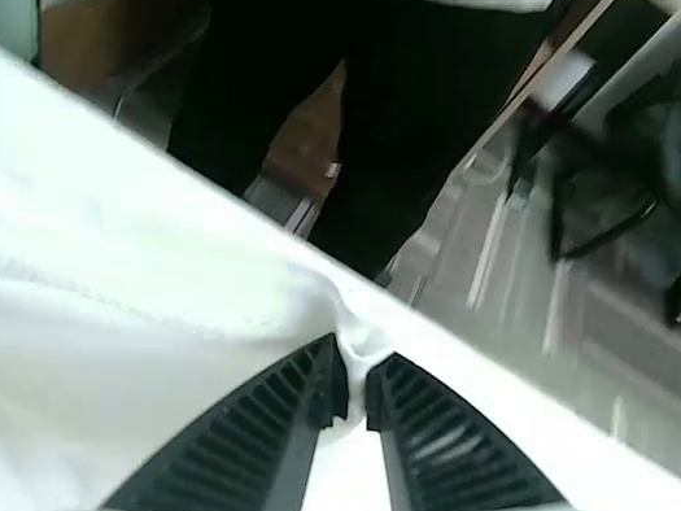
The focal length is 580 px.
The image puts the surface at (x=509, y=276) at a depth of 1.61m.
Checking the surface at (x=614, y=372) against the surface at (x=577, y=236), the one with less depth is the surface at (x=614, y=372).
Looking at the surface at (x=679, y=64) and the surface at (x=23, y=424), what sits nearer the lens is the surface at (x=23, y=424).
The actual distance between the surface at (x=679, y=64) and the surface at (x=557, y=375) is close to 1.06m.
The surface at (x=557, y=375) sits 1.45m from the camera.
